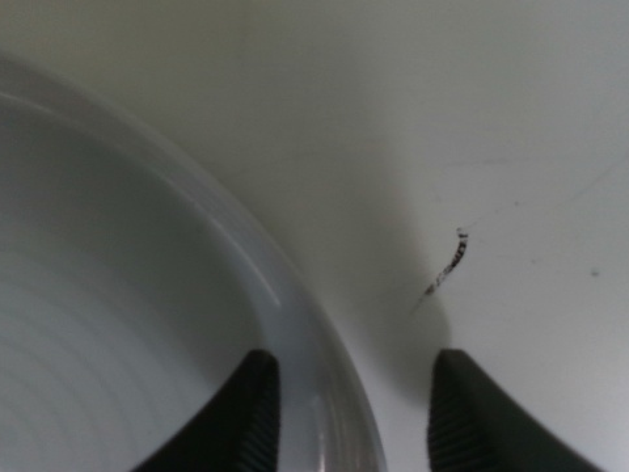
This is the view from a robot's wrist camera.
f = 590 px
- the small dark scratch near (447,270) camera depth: 11.0 cm
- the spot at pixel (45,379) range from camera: 12.4 cm
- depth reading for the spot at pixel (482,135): 10.4 cm
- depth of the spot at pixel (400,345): 11.5 cm
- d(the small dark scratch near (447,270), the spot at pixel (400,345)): 1.8 cm
